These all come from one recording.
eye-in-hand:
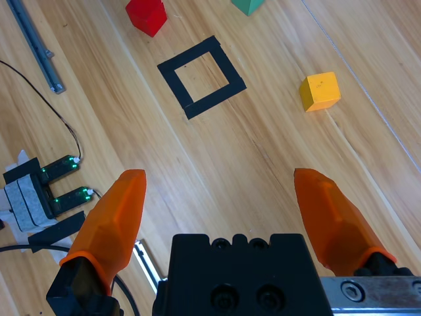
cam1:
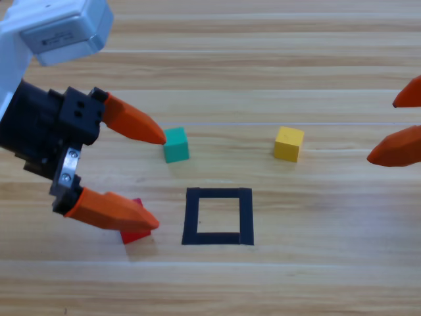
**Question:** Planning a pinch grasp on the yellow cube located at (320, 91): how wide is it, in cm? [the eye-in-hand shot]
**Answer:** 5.4 cm

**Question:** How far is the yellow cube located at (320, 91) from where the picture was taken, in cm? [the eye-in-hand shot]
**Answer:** 35.3 cm

